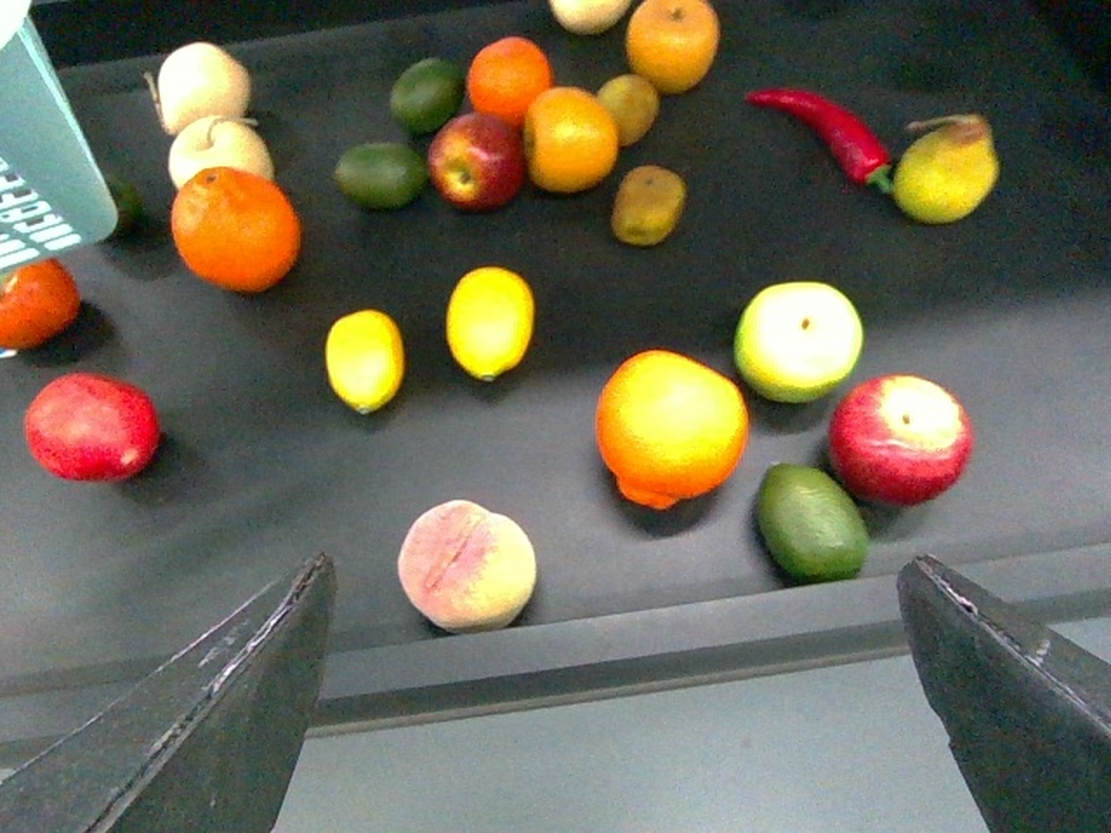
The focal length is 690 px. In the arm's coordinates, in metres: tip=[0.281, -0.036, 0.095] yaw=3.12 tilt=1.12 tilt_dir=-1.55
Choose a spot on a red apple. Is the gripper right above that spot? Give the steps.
Red apple: pixel (900, 432)
Spot straight below the gripper: (609, 811)
Error right in the picture: about 0.184 m
Error up in the picture: about 0.198 m
Picture right, in the arm's axes = (cos(yaw), sin(yaw)) = (cos(3.12), sin(3.12)) = (-1.000, 0.022)
Picture up, in the arm's axes = (-sin(yaw), cos(yaw)) = (-0.022, -1.000)
Move = error right * picture right + error up * picture up = 0.184 * (-1.000, 0.022) + 0.198 * (-0.022, -1.000) = (-0.188, -0.194) m
Target = tip + move = (0.281, -0.036) + (-0.188, -0.194) = (0.093, -0.230) m
Length of the move = sqrt((-0.188)^2 + (-0.194)^2) = 0.270 m
Lined up (within 0.02 m)? 0.270 >= 0.02, so no
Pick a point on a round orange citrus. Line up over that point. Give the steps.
Round orange citrus: pixel (672, 417)
Spot straight below the gripper: (609, 811)
Error right in the picture: about 0.044 m
Error up in the picture: about 0.201 m
Picture right, in the arm's axes = (cos(yaw), sin(yaw)) = (cos(3.12), sin(3.12)) = (-1.000, 0.022)
Picture up, in the arm's axes = (-sin(yaw), cos(yaw)) = (-0.022, -1.000)
Move = error right * picture right + error up * picture up = 0.044 * (-1.000, 0.022) + 0.201 * (-0.022, -1.000) = (-0.048, -0.200) m
Target = tip + move = (0.281, -0.036) + (-0.048, -0.200) = (0.233, -0.236) m
Length of the move = sqrt((-0.048)^2 + (-0.200)^2) = 0.206 m
Lined up already (within 0.02 m)? 0.206 >= 0.02, so no
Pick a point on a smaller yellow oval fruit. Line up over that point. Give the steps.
Smaller yellow oval fruit: pixel (365, 351)
Spot straight below the gripper: (609, 811)
Error right in the picture: about -0.168 m
Error up in the picture: about 0.289 m
Picture right, in the arm's axes = (cos(yaw), sin(yaw)) = (cos(3.12), sin(3.12)) = (-1.000, 0.022)
Picture up, in the arm's axes = (-sin(yaw), cos(yaw)) = (-0.022, -1.000)
Move = error right * picture right + error up * picture up = -0.168 * (-1.000, 0.022) + 0.289 * (-0.022, -1.000) = (0.162, -0.293) m
Target = tip + move = (0.281, -0.036) + (0.162, -0.293) = (0.443, -0.329) m
Length of the move = sqrt(0.162^2 + (-0.293)^2) = 0.335 m
Lined up already (within 0.02 m)? 0.335 >= 0.02, so no
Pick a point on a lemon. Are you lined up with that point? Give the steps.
Lemon: pixel (492, 311)
Spot straight below the gripper: (609, 811)
Error right in the picture: about -0.075 m
Error up in the picture: about 0.312 m
Picture right, in the arm's axes = (cos(yaw), sin(yaw)) = (cos(3.12), sin(3.12)) = (-1.000, 0.022)
Picture up, in the arm's axes = (-sin(yaw), cos(yaw)) = (-0.022, -1.000)
Move = error right * picture right + error up * picture up = -0.075 * (-1.000, 0.022) + 0.312 * (-0.022, -1.000) = (0.068, -0.314) m
Target = tip + move = (0.281, -0.036) + (0.068, -0.314) = (0.349, -0.350) m
Length of the move = sqrt(0.068^2 + (-0.314)^2) = 0.321 m
Lined up (within 0.02 m)? 0.321 >= 0.02, so no
